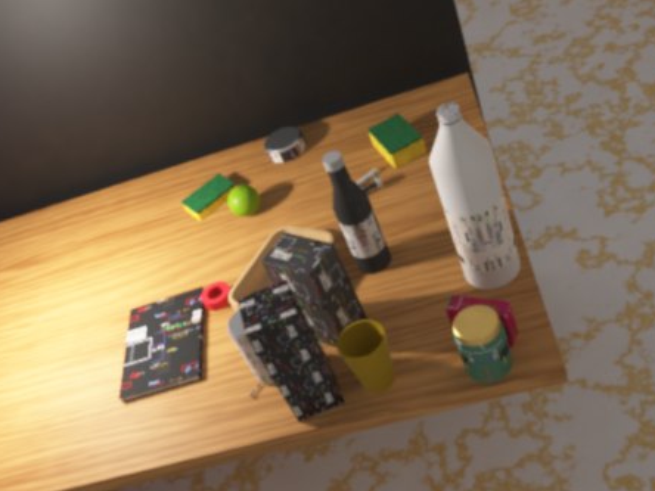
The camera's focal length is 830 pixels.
Prompt: Looking at this photo, is the sponge at (208, 196) farther from the camera than the box at (316, 283)? Yes or no?
Response: yes

Prompt: Looking at this photo, is the jar at (483, 344) farther from the camera than point (607, 444)? Yes or no?
Response: no

Prompt: Looking at this photo, is point (421, 168) farther from the camera than point (491, 101)? Yes or no?
Response: no

Prompt: Looking at this photo, is point (272, 263) farther from the camera than point (214, 205)? Yes or no?
Response: no

Prompt: Distance, the box at (316, 283) to the sponge at (208, 196)?
Response: roughly 0.6 metres

Prompt: Distance of point (251, 266) from the lens?
Response: roughly 1.4 metres

